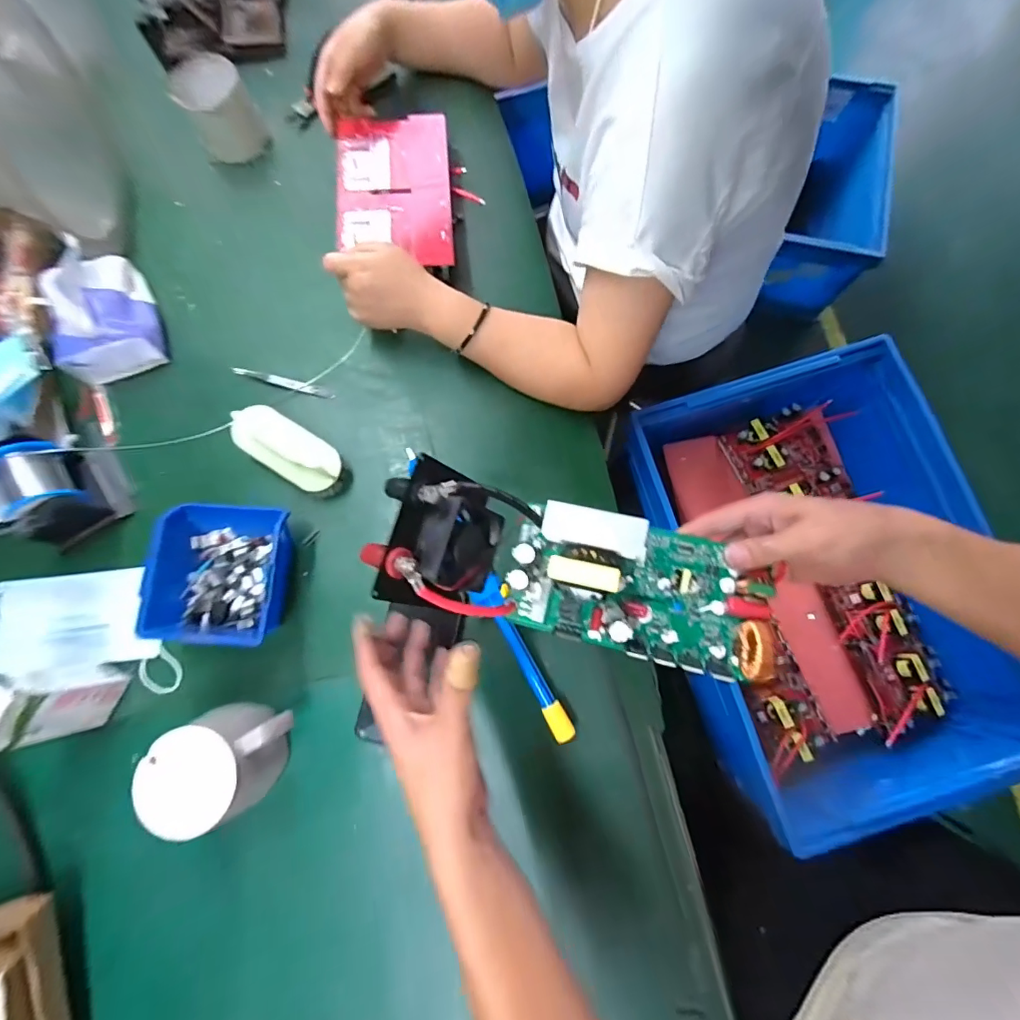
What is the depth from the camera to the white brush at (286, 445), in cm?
50.9
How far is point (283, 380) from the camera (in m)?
0.55
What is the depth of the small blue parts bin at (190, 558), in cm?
47.6
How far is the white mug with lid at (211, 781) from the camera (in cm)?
43.4
